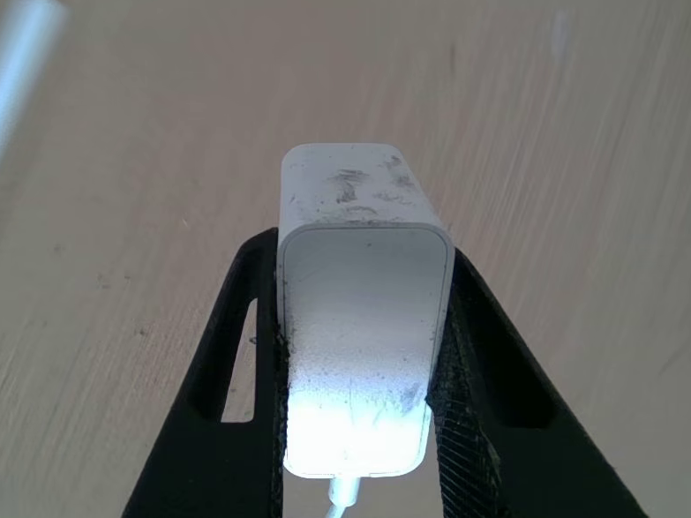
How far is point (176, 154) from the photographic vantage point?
11.46 inches

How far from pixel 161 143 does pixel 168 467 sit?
0.247 meters

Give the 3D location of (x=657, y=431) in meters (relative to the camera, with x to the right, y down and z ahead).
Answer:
(0.159, 0.089, 0.306)

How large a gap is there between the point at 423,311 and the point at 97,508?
243 millimetres

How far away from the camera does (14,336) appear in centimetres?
27.0

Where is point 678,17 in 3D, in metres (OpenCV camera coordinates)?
(0.183, -0.134, 0.337)

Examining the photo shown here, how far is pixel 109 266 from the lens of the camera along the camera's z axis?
280 mm

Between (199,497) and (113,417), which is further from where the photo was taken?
(113,417)

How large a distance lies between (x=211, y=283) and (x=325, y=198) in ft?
0.657

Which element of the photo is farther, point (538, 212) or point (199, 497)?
point (538, 212)

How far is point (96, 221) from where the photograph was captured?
0.282 metres

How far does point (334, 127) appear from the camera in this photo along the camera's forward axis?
304 millimetres

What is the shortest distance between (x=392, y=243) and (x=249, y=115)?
0.227 m

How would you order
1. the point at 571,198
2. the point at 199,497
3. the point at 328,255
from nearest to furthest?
the point at 199,497 → the point at 328,255 → the point at 571,198

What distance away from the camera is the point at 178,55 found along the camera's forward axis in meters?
0.297

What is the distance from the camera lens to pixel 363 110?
0.307 m

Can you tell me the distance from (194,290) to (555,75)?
0.736 feet

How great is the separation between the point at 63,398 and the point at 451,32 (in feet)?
0.906

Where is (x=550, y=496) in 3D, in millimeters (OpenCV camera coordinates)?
(24, 28, 70)

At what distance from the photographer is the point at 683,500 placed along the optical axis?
0.303 meters

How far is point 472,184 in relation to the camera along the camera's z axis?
1.019 ft

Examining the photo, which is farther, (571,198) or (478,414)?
(571,198)

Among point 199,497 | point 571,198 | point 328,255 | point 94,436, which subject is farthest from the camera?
point 571,198
